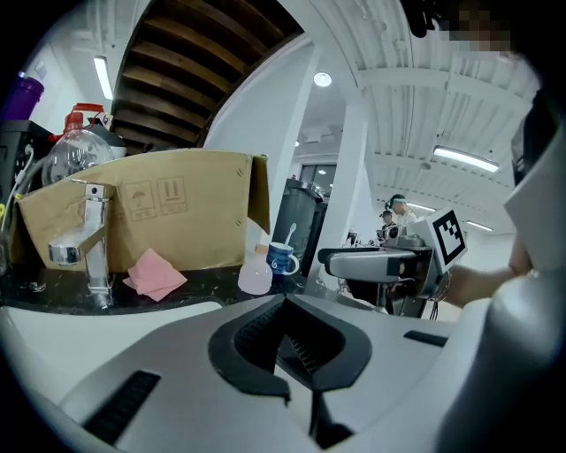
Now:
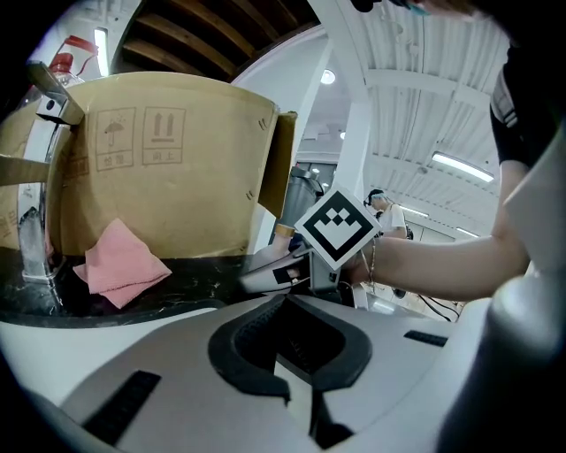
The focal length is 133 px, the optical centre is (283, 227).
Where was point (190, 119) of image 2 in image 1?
[187, 183]
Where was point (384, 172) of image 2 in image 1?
[388, 171]
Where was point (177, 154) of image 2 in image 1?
[183, 206]
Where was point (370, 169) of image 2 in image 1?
[374, 169]
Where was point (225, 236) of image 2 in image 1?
[224, 253]
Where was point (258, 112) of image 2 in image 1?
[235, 165]
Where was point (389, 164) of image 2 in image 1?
[392, 162]
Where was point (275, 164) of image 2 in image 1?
[257, 194]
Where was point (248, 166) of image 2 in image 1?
[233, 204]
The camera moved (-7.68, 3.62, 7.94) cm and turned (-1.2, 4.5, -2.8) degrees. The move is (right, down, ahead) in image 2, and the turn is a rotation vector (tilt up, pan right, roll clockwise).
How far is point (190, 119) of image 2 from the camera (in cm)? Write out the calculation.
In image 1: (187, 183)
Lens distortion: too large to triangulate
Depth by eye ≈ 11.8 cm
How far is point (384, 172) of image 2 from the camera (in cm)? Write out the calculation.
In image 1: (388, 171)
Lens distortion: too large to triangulate
Depth by eye ≈ 295.5 cm
